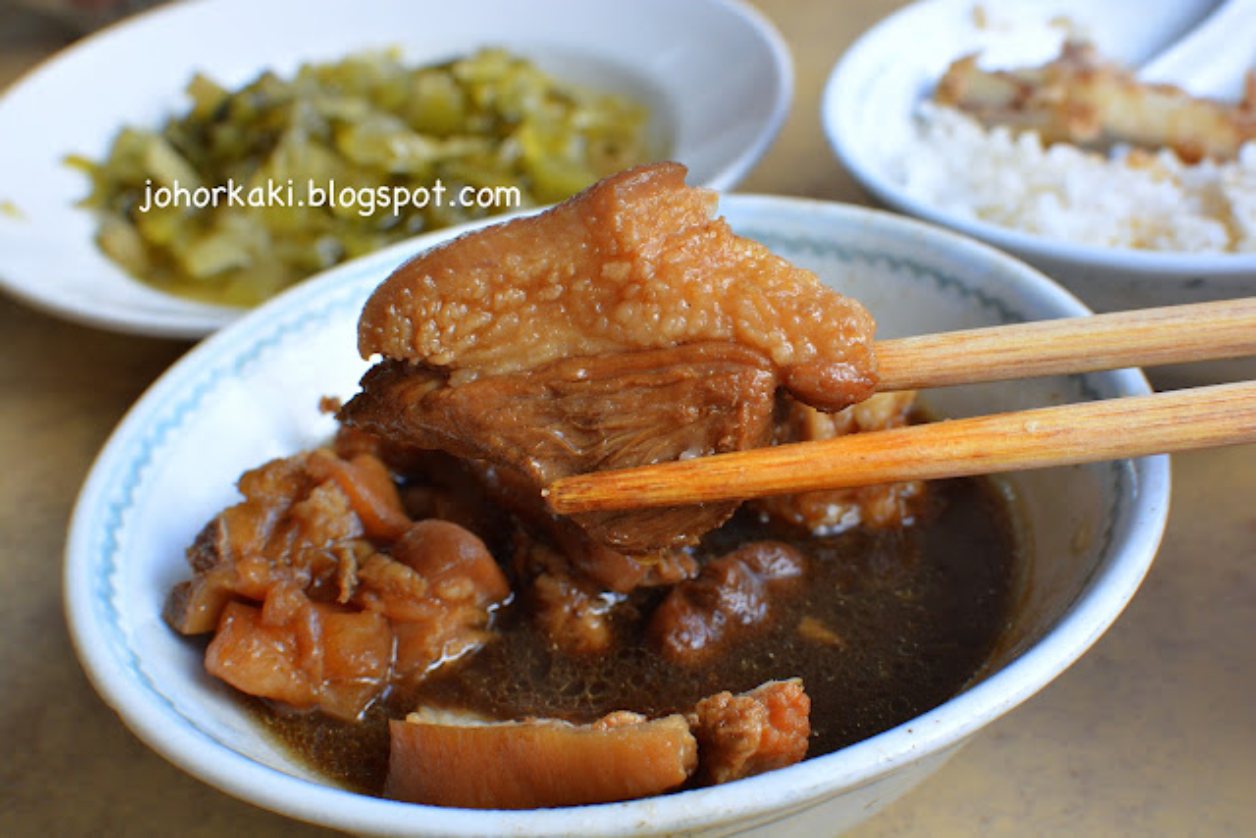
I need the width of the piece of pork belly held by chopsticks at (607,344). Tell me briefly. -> Around 5.6 centimeters across.
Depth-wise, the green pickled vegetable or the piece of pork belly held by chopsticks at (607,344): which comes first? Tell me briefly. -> That would be the piece of pork belly held by chopsticks.
